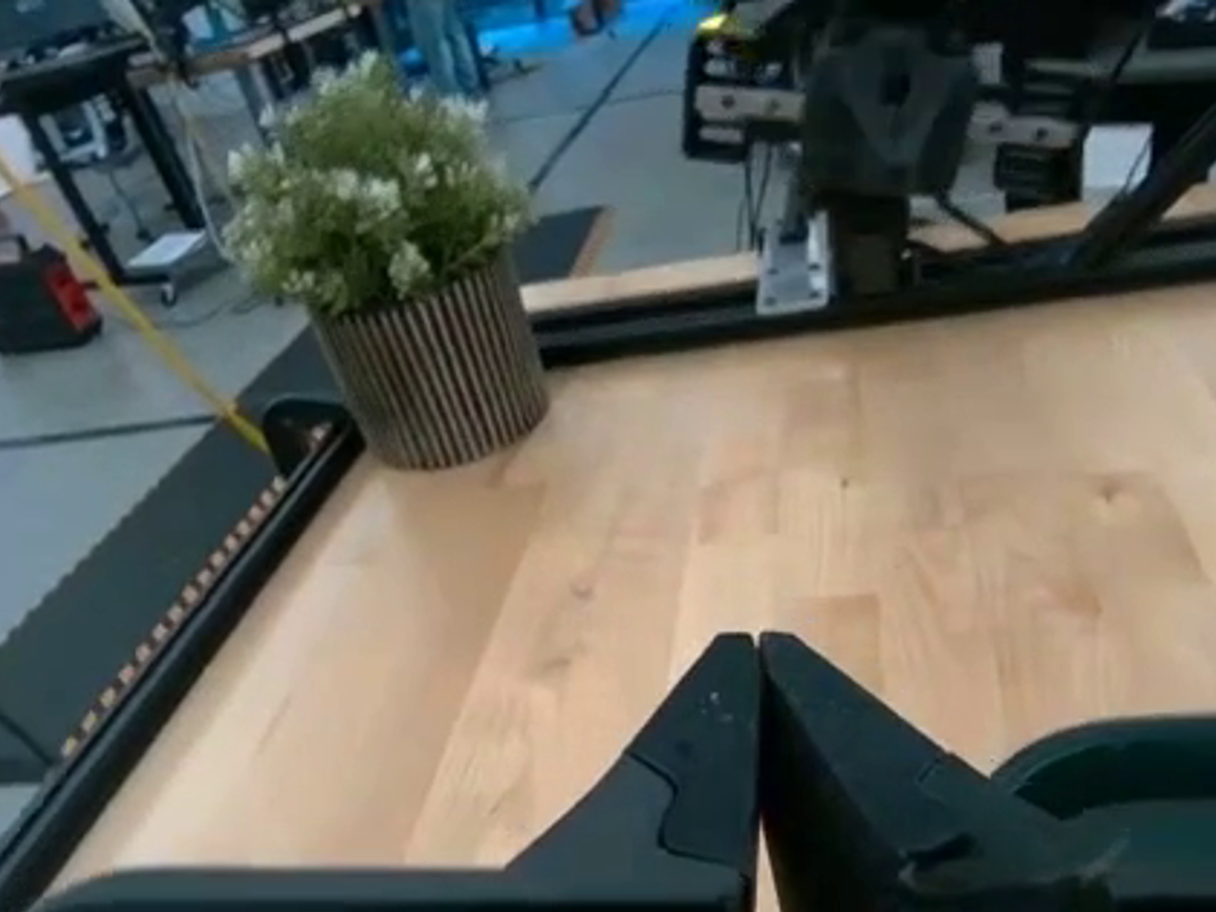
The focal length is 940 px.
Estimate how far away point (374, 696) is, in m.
0.445
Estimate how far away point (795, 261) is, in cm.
70.7
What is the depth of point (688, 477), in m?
0.545
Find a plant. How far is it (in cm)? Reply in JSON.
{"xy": [382, 200], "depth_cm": 49.3}
